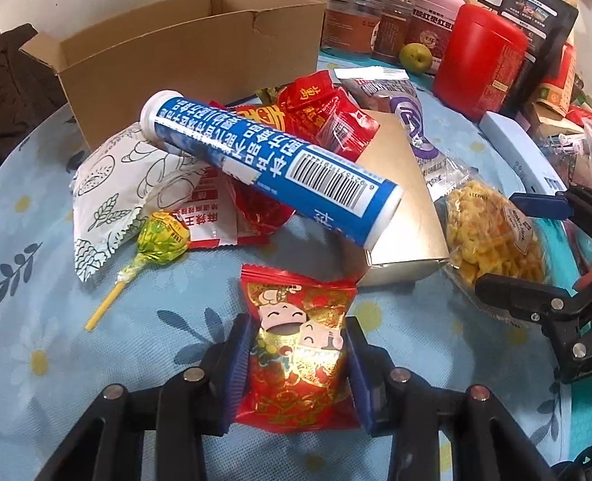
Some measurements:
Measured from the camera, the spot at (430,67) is 32.9 cm away.
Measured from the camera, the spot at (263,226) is 14.2 cm away.
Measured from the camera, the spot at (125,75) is 12.8 cm away.
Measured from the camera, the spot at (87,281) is 12.0 cm away.
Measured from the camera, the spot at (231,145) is 10.9 cm away.
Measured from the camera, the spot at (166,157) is 12.1 cm away.
